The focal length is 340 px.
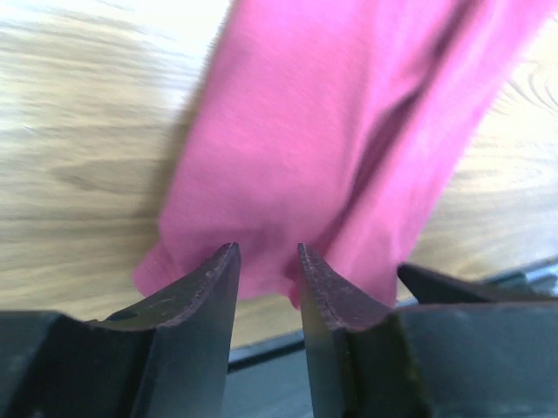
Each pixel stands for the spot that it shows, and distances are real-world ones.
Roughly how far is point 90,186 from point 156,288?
0.170ft

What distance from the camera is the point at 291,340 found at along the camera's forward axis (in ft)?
0.772

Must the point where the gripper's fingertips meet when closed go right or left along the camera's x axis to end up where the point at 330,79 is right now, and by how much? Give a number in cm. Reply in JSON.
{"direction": "right", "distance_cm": 2.8}

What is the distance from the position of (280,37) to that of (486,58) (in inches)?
5.25

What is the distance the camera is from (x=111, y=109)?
121mm

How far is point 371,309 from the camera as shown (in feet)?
0.250

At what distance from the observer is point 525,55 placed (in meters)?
0.229

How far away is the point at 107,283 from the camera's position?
0.485 feet

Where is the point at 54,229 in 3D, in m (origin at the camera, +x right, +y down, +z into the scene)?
(-0.086, 0.006, 0.128)

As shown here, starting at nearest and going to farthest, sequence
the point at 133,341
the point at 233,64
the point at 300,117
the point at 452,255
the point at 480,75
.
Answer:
the point at 133,341 → the point at 233,64 → the point at 300,117 → the point at 480,75 → the point at 452,255

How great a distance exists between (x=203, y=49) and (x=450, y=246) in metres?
0.252

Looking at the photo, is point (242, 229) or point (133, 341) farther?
point (242, 229)

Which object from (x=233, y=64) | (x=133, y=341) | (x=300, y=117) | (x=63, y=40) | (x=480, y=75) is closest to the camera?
(x=133, y=341)

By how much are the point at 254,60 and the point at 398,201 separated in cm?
12.3

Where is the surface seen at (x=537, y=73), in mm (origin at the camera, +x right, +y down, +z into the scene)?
(187, -103, 247)

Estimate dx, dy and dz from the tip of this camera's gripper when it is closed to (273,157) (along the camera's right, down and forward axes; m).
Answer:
(0.002, -0.042, 0.006)

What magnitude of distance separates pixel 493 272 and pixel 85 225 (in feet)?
1.252

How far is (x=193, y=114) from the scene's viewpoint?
136 millimetres

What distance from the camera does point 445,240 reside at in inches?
11.01

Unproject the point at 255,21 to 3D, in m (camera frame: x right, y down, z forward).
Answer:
(-0.010, -0.074, 0.130)

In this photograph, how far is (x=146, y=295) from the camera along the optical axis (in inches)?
5.92

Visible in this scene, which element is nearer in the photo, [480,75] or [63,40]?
[63,40]

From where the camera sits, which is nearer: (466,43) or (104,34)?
(104,34)

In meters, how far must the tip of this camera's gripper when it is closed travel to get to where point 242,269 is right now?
0.029

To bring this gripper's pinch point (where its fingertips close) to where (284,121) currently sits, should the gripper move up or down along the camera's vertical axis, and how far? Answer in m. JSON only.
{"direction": "up", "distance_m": 0.057}

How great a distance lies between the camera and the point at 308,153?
0.164m

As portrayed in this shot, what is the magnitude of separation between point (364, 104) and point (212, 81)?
75mm
